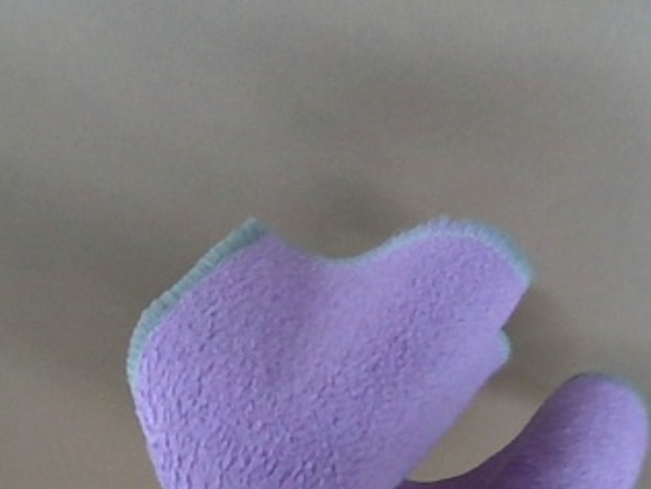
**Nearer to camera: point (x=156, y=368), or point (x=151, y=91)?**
point (x=156, y=368)

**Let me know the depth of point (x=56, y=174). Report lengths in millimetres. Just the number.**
481

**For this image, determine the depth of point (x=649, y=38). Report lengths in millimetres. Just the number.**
364

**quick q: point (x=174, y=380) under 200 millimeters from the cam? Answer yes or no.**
yes

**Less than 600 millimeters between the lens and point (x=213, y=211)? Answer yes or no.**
yes

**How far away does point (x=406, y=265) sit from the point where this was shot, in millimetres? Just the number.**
178

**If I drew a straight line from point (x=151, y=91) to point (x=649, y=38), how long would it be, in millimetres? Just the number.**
255

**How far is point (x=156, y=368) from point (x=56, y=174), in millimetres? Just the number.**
355

